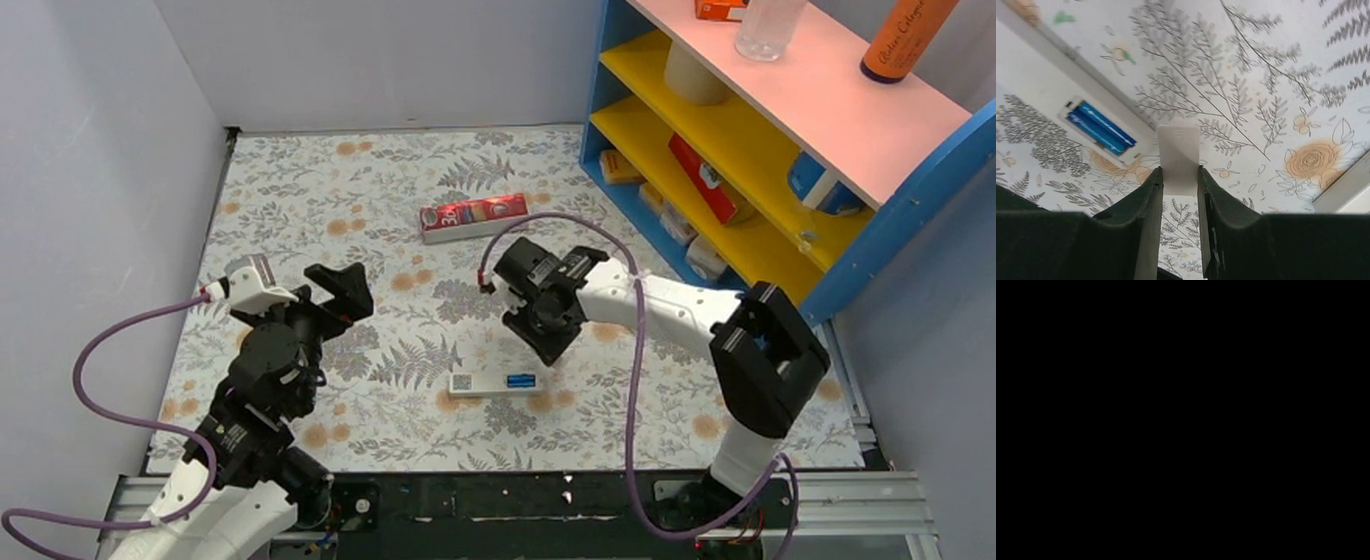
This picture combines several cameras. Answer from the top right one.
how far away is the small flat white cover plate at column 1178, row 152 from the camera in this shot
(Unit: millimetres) approximately 138 millimetres
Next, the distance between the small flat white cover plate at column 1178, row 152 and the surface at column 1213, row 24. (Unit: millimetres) approximately 80 millimetres
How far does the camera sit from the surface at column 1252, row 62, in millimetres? approximately 150 millimetres
